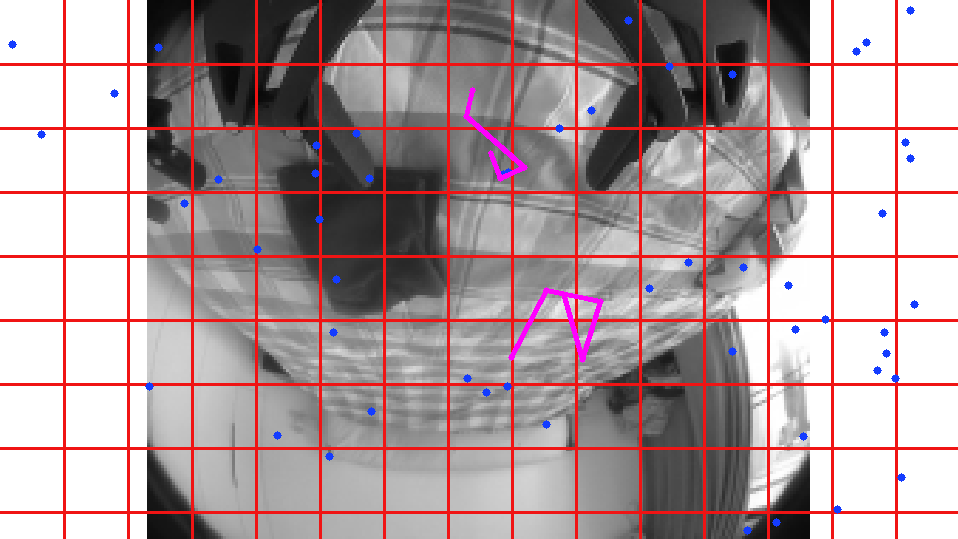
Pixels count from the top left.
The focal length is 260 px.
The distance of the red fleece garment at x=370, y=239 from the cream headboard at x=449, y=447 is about 155.0 cm.
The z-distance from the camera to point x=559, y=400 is 133.9 cm.
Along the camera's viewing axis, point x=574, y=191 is 27.4 cm out.
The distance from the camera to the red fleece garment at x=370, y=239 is 26.2 cm.
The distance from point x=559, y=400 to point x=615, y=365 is 53.9 cm.
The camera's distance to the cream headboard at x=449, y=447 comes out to 128.2 cm.
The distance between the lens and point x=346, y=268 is 29.1 cm.
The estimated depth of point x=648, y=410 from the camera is 150.9 cm.
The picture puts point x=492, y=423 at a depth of 130.2 cm.
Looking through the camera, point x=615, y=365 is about 97.3 cm away.
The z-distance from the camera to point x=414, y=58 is 15.2 cm.
